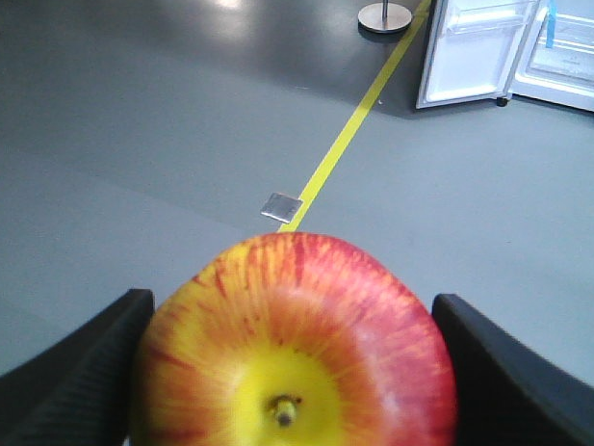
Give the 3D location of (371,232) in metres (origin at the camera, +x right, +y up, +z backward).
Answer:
(0.244, -0.032, -1.571)

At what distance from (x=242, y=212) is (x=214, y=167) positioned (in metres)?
0.264

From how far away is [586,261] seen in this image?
1.465 meters

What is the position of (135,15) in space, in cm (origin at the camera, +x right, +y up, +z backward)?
(-89.3, 114.5, -260.7)

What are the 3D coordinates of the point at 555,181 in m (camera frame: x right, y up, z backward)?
(0.899, 0.145, -1.673)

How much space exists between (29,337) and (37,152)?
842 mm

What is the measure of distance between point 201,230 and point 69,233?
44.7cm

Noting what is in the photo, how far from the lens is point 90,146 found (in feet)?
6.256

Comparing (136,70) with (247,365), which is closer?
(247,365)

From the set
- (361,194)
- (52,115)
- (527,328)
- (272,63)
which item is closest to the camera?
(527,328)

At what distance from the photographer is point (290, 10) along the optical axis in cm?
257.0

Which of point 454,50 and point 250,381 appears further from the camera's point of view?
point 454,50

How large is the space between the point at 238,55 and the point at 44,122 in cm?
92.0

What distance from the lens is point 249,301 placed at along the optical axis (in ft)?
0.331

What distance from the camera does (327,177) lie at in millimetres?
1739

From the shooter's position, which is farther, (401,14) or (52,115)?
(401,14)

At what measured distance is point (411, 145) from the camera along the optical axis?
1.824 meters

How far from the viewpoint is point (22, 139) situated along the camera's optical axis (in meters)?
1.953

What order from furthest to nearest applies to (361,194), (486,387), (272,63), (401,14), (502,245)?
(401,14), (272,63), (361,194), (502,245), (486,387)

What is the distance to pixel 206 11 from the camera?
2.609 metres

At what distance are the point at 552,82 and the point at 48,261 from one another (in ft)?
6.487

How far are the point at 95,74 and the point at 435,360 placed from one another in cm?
246.9

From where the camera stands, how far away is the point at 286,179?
5.708ft
